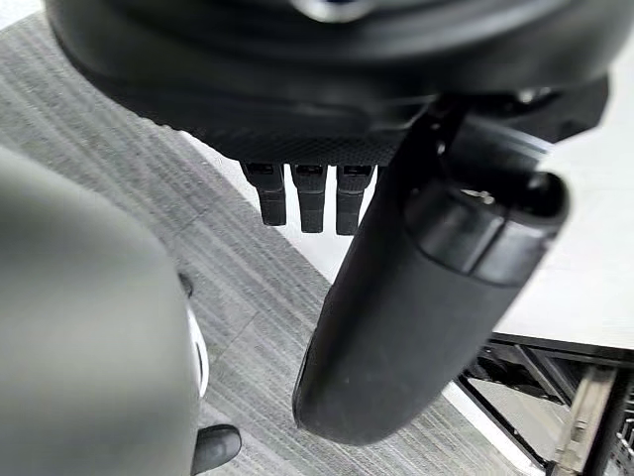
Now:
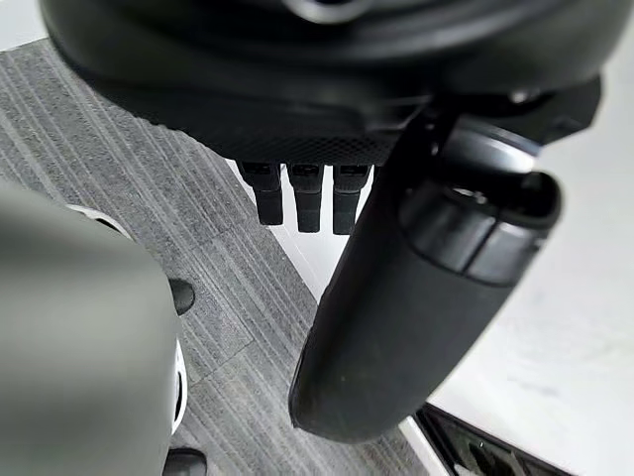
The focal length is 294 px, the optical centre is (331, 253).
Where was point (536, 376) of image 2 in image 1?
hidden
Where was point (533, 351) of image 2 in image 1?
hidden
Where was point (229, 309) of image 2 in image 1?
[227, 287]
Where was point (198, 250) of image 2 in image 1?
[181, 235]
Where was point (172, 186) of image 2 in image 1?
[139, 176]
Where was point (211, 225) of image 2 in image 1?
[189, 208]
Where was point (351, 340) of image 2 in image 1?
on the gripper
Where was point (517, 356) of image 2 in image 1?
hidden
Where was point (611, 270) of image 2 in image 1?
hidden
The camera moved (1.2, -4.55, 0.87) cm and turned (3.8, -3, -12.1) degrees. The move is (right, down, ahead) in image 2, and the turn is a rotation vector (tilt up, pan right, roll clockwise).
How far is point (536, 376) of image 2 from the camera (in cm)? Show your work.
Same point in image 1: hidden, so can't triangulate
Depth by eye ≈ 23.8 cm
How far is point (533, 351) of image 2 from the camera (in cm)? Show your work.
Same point in image 1: hidden, so can't triangulate
Depth by eye ≈ 22.4 cm
